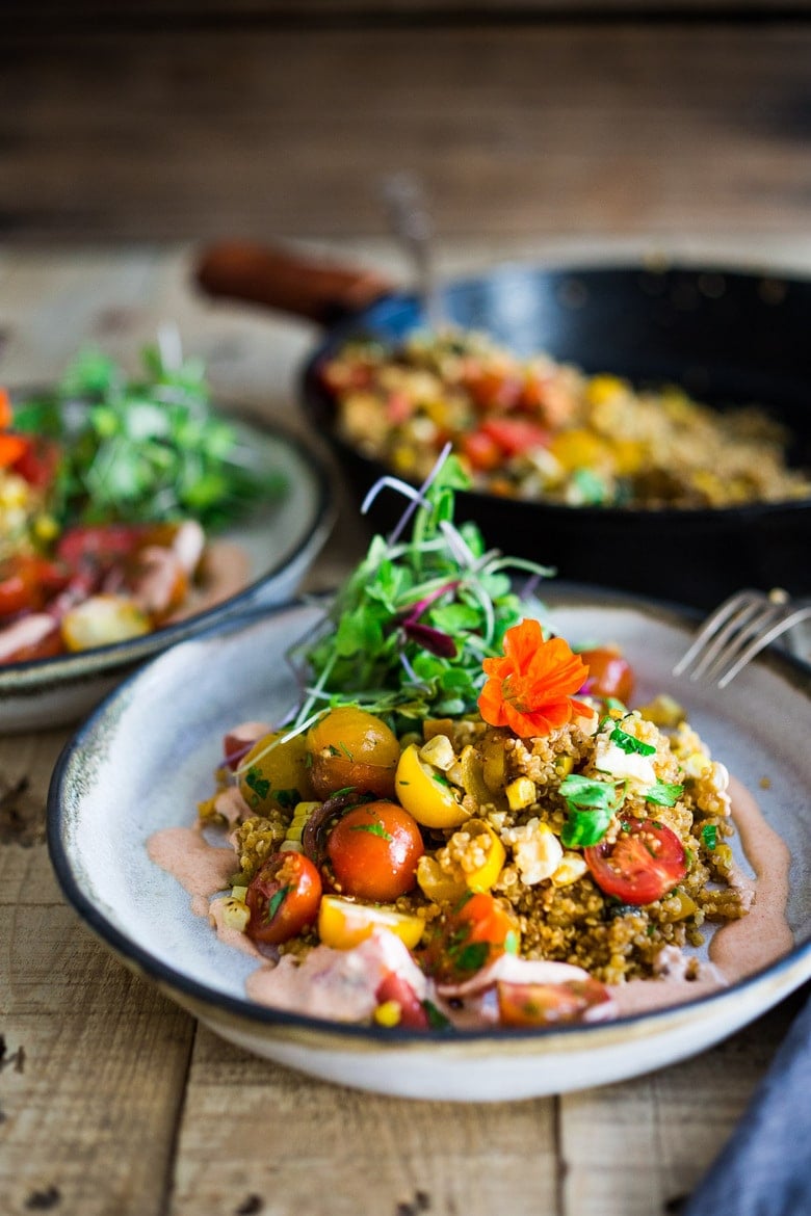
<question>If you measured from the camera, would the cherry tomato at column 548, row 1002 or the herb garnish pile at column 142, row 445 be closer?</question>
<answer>The cherry tomato is in front.</answer>
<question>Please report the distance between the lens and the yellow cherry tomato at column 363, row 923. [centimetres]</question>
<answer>Maybe 50 centimetres.</answer>
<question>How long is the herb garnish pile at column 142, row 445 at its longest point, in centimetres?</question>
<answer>close to 12 centimetres</answer>
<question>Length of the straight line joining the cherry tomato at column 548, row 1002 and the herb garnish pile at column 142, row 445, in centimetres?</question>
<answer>About 38 centimetres apart.</answer>
